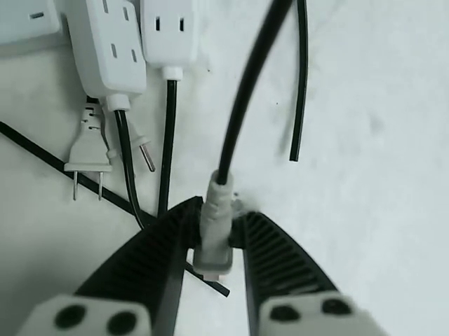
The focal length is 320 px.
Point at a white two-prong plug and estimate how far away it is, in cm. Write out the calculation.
Pixel: (88, 157)
Edge pixels: (71, 147), (108, 160)
Apparent size = sqrt((108 - 71)^2 + (160 - 147)^2) = 39 px
Actual size ≈ 2.0 cm
Distance = focal length * actual size / apparent size = 320 * 2.0 / 39 = 16.4 cm
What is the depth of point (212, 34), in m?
0.183
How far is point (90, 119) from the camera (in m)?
0.172
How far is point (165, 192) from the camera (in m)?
0.182
